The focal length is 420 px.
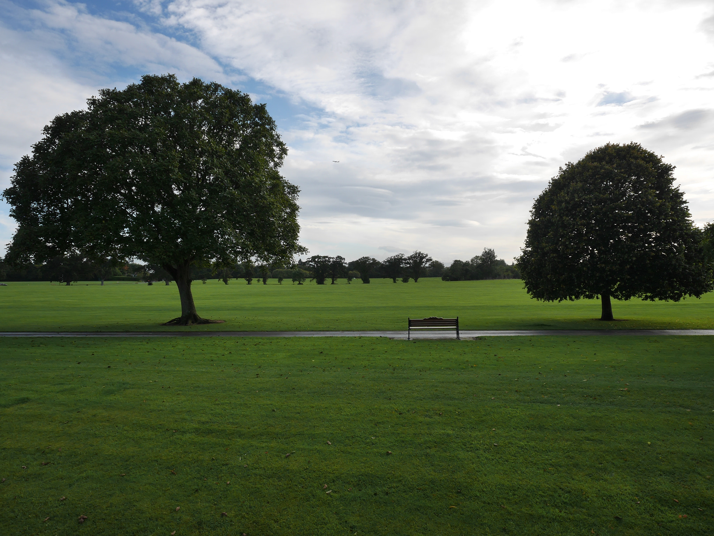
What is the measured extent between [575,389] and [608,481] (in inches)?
186

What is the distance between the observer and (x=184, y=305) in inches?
1071

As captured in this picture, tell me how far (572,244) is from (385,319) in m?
12.8

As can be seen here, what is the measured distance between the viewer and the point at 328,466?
6234 millimetres

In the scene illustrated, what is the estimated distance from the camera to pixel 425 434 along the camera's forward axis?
292 inches

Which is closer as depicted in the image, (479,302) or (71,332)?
(71,332)

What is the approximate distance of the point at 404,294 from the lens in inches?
2945

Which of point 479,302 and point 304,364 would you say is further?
point 479,302

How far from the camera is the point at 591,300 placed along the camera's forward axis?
196 ft

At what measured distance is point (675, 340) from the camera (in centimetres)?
1812

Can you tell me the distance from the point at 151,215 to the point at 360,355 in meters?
15.7

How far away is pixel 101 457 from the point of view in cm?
665

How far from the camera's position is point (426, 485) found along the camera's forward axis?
18.9ft

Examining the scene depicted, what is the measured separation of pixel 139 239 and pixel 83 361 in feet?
33.0

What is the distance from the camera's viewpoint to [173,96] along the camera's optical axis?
24.9 metres

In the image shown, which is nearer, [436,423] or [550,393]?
[436,423]

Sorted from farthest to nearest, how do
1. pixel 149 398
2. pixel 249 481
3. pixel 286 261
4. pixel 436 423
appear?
1. pixel 286 261
2. pixel 149 398
3. pixel 436 423
4. pixel 249 481

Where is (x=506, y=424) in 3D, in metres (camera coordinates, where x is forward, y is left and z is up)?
(7.83, -2.79, -2.93)

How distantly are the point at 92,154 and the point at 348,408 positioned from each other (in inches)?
855

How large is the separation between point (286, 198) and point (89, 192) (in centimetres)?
1150

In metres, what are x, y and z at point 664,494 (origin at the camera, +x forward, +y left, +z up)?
(5.50, -4.03, -2.96)

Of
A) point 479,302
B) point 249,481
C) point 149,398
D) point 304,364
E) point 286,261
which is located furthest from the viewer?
point 479,302

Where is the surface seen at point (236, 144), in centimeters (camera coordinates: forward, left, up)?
(2686, 771, 794)
